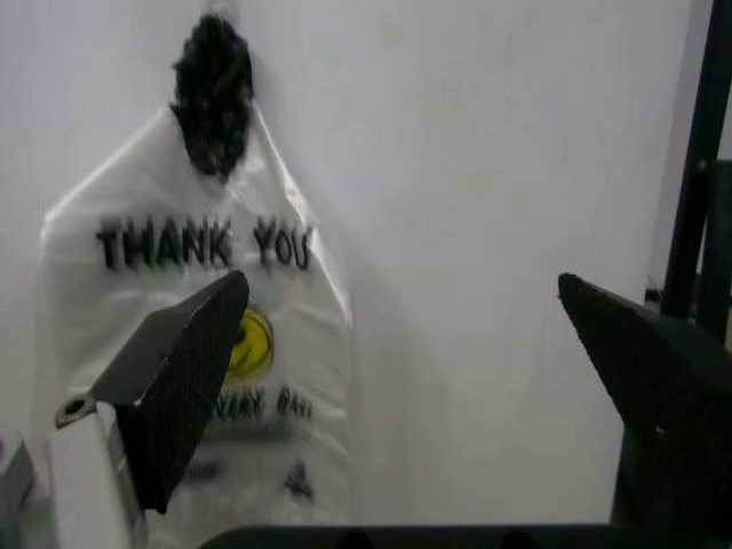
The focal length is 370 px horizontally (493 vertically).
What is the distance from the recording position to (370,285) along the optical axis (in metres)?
0.443

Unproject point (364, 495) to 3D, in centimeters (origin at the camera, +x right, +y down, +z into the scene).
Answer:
(0.3, 21.2, 47.9)

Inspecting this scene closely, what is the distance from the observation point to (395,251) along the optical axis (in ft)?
1.433

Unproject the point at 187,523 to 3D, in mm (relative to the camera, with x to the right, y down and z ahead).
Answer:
(-209, 221, 441)

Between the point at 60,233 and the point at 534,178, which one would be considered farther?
the point at 534,178

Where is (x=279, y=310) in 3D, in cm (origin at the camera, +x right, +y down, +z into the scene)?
(-9.1, 2.8, 41.5)

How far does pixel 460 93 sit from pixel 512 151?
0.254 ft

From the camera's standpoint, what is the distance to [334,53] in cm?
40.5

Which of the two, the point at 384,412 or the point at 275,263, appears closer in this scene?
the point at 275,263

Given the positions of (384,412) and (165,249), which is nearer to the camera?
(165,249)

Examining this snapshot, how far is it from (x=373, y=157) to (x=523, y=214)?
180 millimetres

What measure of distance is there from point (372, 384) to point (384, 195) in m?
0.174

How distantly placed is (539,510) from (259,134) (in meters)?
0.492

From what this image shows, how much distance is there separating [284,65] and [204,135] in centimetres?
10.4

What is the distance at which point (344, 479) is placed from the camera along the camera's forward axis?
1.265 ft

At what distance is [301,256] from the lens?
0.378m

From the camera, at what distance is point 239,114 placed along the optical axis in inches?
15.38

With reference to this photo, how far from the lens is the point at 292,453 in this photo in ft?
1.420

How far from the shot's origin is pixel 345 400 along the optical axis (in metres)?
0.369

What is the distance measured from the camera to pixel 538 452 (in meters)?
0.472

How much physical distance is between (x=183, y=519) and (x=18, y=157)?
37.1 cm
